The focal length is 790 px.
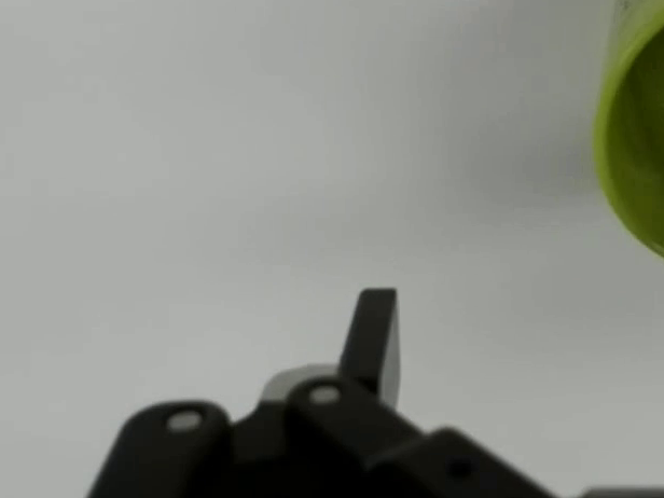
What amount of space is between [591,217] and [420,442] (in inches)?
9.49

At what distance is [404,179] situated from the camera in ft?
1.103

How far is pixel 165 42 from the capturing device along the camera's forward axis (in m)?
0.337

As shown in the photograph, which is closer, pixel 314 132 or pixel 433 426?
pixel 314 132

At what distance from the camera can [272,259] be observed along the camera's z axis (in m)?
0.386

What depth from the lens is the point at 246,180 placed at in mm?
364

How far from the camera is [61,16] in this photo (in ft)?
1.139

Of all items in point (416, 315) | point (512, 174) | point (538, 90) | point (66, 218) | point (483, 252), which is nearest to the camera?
point (538, 90)

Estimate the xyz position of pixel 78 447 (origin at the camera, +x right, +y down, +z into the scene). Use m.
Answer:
(-0.155, 0.124, 0.532)

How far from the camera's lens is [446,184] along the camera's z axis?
0.331 m

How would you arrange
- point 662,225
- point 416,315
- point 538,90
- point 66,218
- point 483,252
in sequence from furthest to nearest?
1. point 66,218
2. point 416,315
3. point 483,252
4. point 538,90
5. point 662,225

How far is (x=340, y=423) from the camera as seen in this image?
0.366 feet

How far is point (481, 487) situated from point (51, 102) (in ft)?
1.091

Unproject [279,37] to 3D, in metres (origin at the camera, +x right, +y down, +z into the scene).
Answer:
(-0.020, -0.084, 0.318)

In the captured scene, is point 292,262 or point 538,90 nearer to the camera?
point 538,90

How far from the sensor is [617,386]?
1.185 feet

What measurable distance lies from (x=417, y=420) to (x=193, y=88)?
20.2 centimetres

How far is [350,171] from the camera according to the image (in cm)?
34.3

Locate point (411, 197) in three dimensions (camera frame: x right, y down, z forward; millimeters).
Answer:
(34, -22, 340)

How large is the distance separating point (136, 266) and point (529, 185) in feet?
0.680

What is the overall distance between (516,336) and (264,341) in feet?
0.435

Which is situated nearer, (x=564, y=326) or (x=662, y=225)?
(x=662, y=225)

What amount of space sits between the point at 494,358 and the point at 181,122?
7.07 inches
